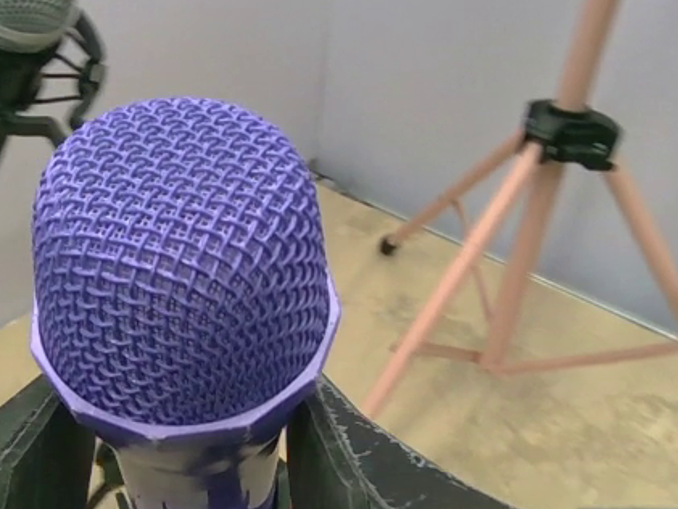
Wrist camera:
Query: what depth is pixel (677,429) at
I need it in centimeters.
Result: 60.9
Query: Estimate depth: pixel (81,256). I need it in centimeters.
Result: 8.7
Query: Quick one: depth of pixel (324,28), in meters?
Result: 0.849
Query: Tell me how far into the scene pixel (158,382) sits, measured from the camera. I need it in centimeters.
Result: 9.2
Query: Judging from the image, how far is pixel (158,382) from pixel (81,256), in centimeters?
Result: 2.0
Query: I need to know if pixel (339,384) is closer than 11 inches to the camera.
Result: No
